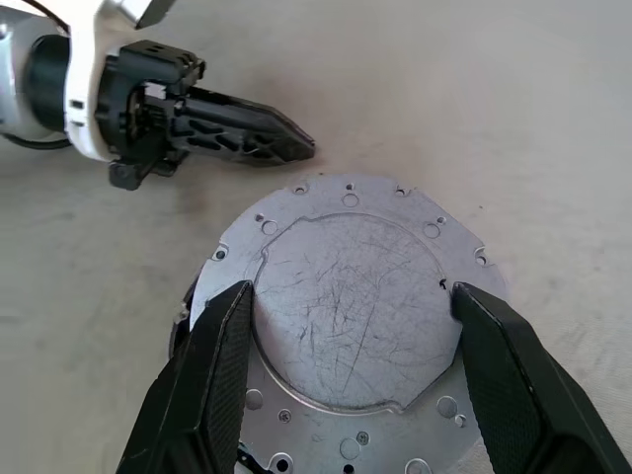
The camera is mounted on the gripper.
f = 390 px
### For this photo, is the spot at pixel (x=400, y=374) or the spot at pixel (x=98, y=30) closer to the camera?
the spot at pixel (x=400, y=374)

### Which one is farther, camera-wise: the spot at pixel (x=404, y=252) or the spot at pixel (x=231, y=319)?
the spot at pixel (x=404, y=252)

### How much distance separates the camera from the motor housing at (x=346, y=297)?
102 mm

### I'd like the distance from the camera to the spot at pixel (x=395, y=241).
111 mm

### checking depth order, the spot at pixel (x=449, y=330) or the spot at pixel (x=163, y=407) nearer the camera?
the spot at pixel (x=163, y=407)

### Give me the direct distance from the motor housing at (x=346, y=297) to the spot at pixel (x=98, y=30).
156 mm

